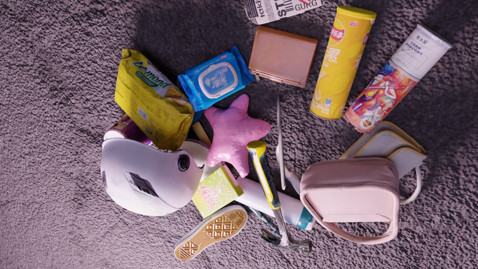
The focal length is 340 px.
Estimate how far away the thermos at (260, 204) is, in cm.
87.3
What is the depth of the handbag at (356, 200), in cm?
73.7
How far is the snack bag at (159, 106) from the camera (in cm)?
83.2
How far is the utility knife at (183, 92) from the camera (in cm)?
88.2
